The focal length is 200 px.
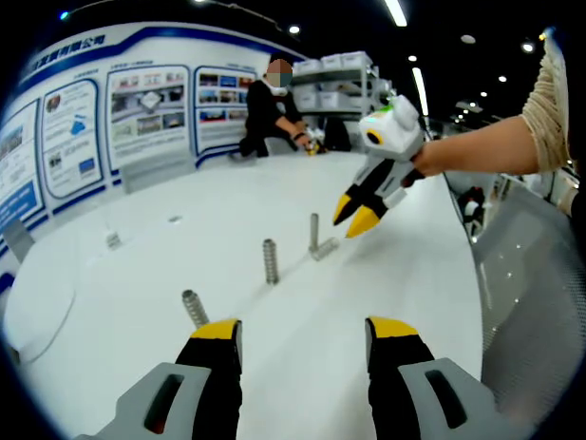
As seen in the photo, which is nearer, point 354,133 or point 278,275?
point 278,275

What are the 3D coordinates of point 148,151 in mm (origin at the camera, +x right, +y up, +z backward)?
(-1439, 688, -1546)

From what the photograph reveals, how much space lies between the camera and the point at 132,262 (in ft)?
0.87

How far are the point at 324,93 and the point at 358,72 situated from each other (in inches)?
22.33

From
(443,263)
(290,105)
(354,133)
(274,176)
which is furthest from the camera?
(354,133)

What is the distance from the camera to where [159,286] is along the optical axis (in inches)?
8.74

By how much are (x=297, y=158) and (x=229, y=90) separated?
5.443 ft

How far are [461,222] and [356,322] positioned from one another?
41.3 cm

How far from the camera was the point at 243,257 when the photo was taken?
0.29 m

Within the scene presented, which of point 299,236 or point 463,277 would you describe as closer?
point 463,277

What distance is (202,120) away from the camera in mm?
1925

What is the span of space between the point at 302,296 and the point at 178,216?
1.251 feet

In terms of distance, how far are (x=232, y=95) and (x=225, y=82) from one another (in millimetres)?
207

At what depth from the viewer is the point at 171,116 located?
161.1 centimetres

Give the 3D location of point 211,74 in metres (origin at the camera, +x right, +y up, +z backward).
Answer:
(-0.963, 1.696, -1.758)

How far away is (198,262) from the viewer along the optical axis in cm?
27.6

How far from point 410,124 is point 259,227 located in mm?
305

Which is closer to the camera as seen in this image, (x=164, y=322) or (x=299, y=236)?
(x=164, y=322)

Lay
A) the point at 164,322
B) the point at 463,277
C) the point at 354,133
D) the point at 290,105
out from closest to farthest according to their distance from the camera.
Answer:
the point at 164,322 → the point at 463,277 → the point at 290,105 → the point at 354,133

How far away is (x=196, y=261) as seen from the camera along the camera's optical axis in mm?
278

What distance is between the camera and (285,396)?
0.11 metres

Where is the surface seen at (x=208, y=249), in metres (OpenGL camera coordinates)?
(-0.140, -0.048, -0.310)

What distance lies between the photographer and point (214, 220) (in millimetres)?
415
